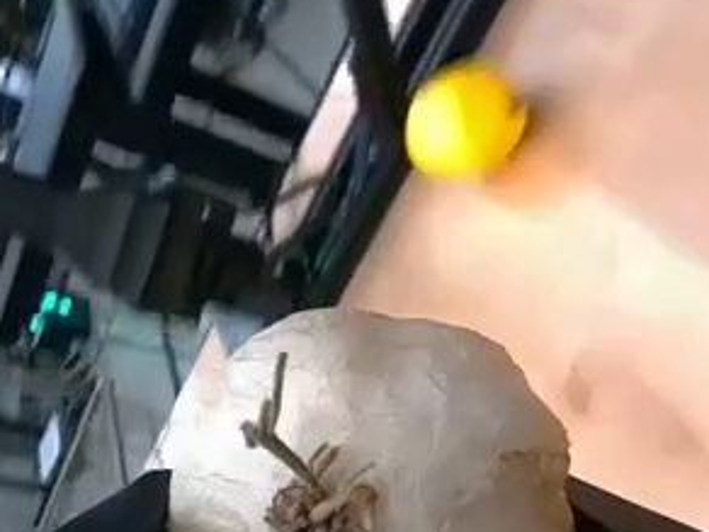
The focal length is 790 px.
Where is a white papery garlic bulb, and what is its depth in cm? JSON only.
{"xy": [406, 394], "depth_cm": 8.0}
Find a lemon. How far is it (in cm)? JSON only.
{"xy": [467, 120], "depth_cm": 39.5}
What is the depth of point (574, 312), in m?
0.346
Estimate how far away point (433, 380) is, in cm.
8.2
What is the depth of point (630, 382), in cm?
31.1
